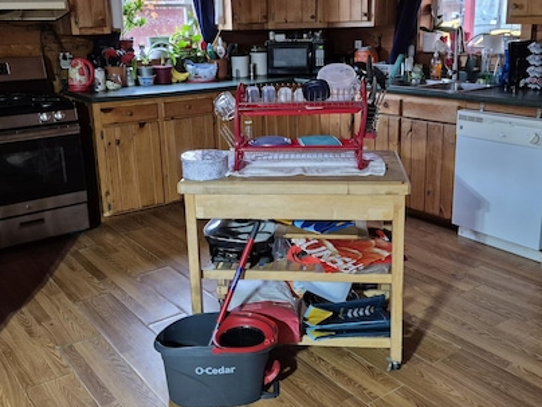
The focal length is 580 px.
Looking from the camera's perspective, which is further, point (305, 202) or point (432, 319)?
point (432, 319)

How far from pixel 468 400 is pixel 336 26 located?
3232mm

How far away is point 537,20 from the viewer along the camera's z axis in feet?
10.4

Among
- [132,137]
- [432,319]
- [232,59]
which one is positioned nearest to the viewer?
[432,319]

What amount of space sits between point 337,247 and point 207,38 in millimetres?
3023

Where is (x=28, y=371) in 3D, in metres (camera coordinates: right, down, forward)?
(-0.97, 0.67, 2.36)

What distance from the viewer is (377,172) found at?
6.86 ft

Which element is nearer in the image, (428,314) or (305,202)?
(305,202)

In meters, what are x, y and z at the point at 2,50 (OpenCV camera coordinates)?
(-1.85, -1.05, 3.94)

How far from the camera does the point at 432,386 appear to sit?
219 cm

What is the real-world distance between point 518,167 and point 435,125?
2.02 feet

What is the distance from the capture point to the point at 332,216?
2078mm

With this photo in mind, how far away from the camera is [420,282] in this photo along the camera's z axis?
9.95ft

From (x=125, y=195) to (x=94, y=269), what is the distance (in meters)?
0.83

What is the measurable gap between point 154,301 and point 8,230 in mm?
1241

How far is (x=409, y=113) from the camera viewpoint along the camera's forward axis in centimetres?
373

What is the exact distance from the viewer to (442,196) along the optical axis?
12.1 ft

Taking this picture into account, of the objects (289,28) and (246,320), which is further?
(289,28)

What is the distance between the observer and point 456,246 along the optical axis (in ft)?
11.5

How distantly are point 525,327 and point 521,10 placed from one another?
1795 mm

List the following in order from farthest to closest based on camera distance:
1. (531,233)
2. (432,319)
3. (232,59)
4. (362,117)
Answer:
1. (232,59)
2. (531,233)
3. (432,319)
4. (362,117)

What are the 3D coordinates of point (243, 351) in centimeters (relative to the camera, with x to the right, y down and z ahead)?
(-9, 49, 197)

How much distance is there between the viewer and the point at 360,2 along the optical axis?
4273 millimetres
